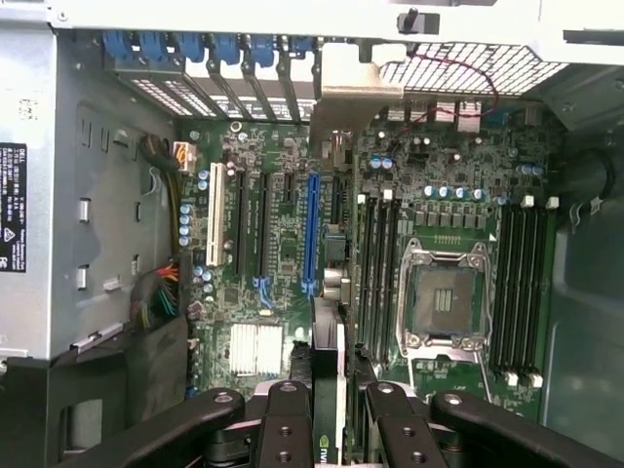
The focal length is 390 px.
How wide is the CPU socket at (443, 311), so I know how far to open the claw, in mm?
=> around 77 mm
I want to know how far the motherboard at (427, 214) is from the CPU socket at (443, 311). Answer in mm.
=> around 84 mm
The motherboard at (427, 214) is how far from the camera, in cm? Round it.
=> around 32 cm
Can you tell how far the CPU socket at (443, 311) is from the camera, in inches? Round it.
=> around 13 in
